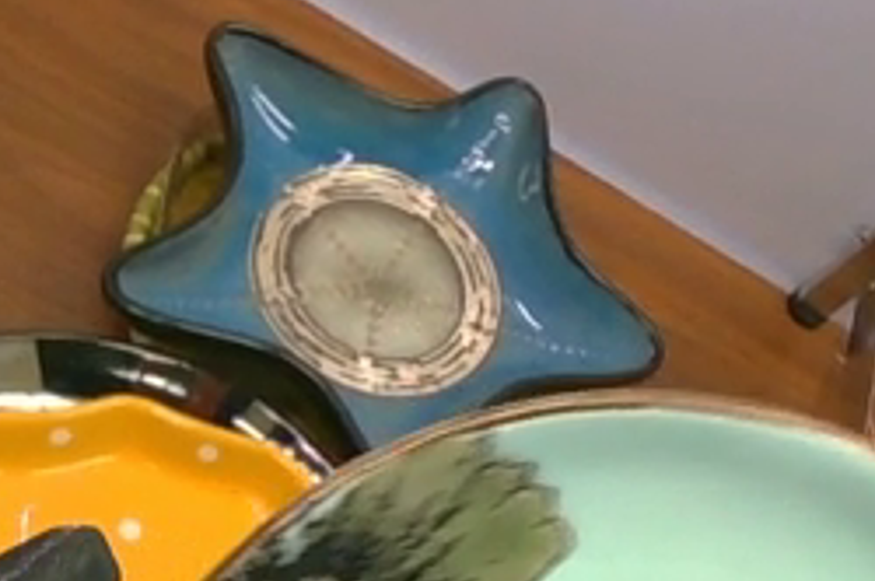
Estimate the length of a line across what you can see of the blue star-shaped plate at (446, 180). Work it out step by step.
Real size ≈ 18.2 cm
Edges: (232, 171), (658, 358)
Size in the image = √((658 - 232)² + (358 - 171)²) = 465 px
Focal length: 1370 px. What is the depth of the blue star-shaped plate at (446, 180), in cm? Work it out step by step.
Distance = focal length · real size / size in the image = 1370 · 18.2 / 465 = 53.6 cm
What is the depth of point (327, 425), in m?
0.473
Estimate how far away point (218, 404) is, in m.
0.460
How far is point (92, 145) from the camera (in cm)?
55.5
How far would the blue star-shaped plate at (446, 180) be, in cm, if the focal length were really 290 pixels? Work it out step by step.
Distance = focal length · real size / size in the image = 290 · 18.2 / 465 = 11.4 cm
